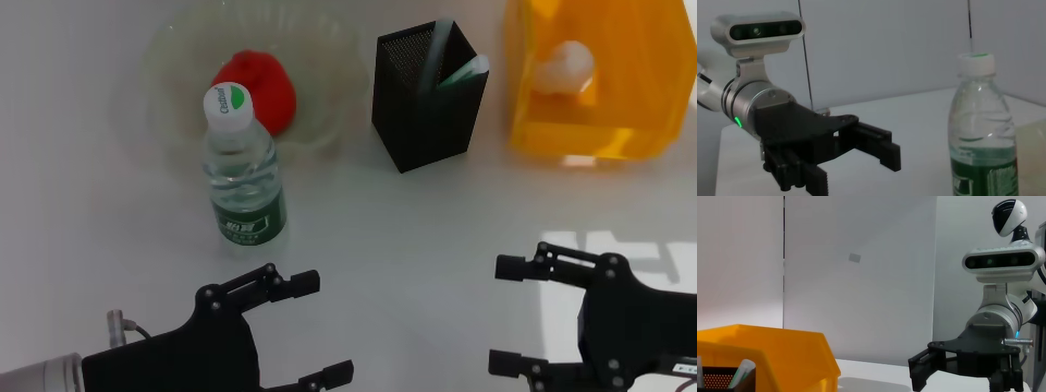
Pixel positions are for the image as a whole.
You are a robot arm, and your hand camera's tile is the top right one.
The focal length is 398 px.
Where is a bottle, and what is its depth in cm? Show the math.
Position in the image: (983, 149)
Edges: (948, 133), (1015, 129)
Apparent span = √((1015 - 948)² + (133 - 129)²) = 67 px
Physical span ≈ 5.9 cm
Distance from the camera = focal length × physical span / apparent span = 398 × 5.9 / 67 = 35.0 cm
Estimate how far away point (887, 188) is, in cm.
49.6
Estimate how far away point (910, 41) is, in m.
0.924
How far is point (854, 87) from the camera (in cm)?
90.8
